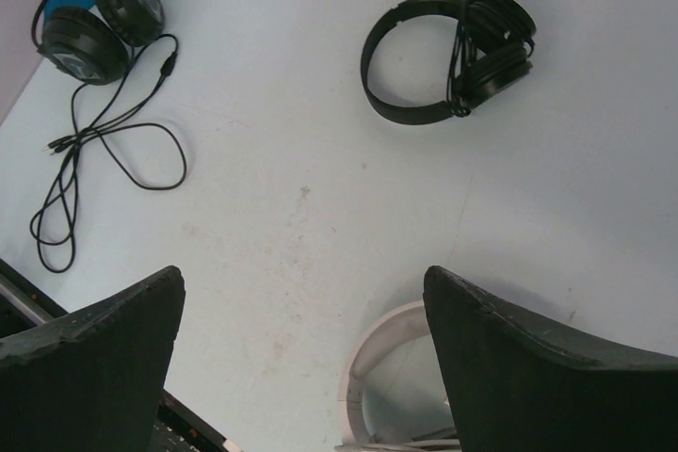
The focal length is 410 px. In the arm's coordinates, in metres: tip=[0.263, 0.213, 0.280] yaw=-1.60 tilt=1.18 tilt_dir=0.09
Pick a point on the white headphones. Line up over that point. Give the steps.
White headphones: at (401, 327)
Where the gripper would land: (384, 315)
Error right in the picture: about 0.018 m
Error up in the picture: about -0.011 m
Picture right, in the arm's axes = (cos(yaw), sin(yaw)) = (cos(-1.60), sin(-1.60)) = (-0.029, -1.000)
Picture up, in the arm's axes = (-sin(yaw), cos(yaw)) = (1.000, -0.029)
Move = error right * picture right + error up * picture up = 0.018 * (-0.029, -1.000) + (-0.011) * (1.000, -0.029) = (-0.012, -0.018) m
Target = tip + move = (0.263, 0.213) + (-0.012, -0.018) = (0.251, 0.195) m
Length of the move = sqrt((-0.012)^2 + (-0.018)^2) = 0.022 m
Lined up to begin with (within 0.02 m)? 0.022 >= 0.02, so no
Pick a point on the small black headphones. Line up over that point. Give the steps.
Small black headphones: at (495, 28)
Where the gripper would land: (384, 315)
Error right in the picture: about 0.127 m
Error up in the picture: about 0.260 m
Picture right, in the arm's axes = (cos(yaw), sin(yaw)) = (cos(-1.60), sin(-1.60)) = (-0.029, -1.000)
Picture up, in the arm's axes = (-sin(yaw), cos(yaw)) = (1.000, -0.029)
Move = error right * picture right + error up * picture up = 0.127 * (-0.029, -1.000) + 0.260 * (1.000, -0.029) = (0.256, -0.135) m
Target = tip + move = (0.263, 0.213) + (0.256, -0.135) = (0.519, 0.078) m
Length of the move = sqrt(0.256^2 + (-0.135)^2) = 0.289 m
Lined up to begin with (within 0.02 m)? 0.289 >= 0.02, so no
